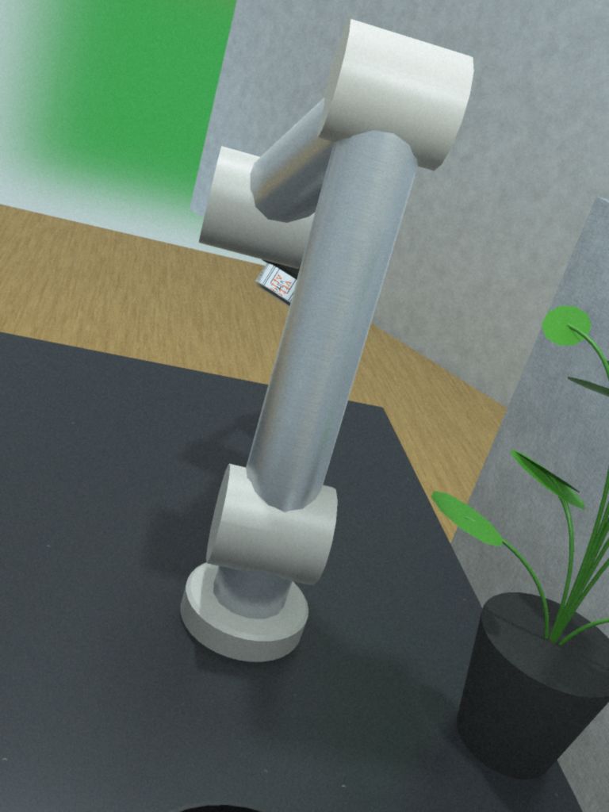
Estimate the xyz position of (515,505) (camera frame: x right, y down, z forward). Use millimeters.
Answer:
(371, 175, 1517)

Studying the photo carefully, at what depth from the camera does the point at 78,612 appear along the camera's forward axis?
862 mm

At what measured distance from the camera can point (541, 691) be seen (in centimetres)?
76.1

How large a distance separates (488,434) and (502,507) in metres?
2.101

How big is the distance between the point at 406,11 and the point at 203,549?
12.680 feet

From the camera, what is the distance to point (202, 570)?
92.2cm

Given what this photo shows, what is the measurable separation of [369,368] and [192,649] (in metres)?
3.117

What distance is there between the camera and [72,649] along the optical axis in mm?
815

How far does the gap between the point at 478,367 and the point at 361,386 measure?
68.4cm

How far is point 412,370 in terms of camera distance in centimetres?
405.8

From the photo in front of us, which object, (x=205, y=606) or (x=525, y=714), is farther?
(x=205, y=606)

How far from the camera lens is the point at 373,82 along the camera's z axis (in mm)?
709

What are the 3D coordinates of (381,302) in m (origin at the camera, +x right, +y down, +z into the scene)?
(0.398, -0.538, 4.479)

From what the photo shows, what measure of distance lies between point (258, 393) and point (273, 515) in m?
0.650

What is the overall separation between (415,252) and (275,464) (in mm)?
3611

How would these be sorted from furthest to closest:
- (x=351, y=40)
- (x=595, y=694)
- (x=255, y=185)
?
1. (x=255, y=185)
2. (x=595, y=694)
3. (x=351, y=40)

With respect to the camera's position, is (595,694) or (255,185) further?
(255,185)

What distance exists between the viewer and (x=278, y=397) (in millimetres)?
807

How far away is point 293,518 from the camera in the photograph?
0.827 m

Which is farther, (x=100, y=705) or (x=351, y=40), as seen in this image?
(x=100, y=705)

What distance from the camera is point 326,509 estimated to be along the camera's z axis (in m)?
0.840

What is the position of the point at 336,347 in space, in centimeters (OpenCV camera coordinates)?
(2.9, -5.3, 78.5)

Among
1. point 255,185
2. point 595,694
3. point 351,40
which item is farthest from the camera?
point 255,185
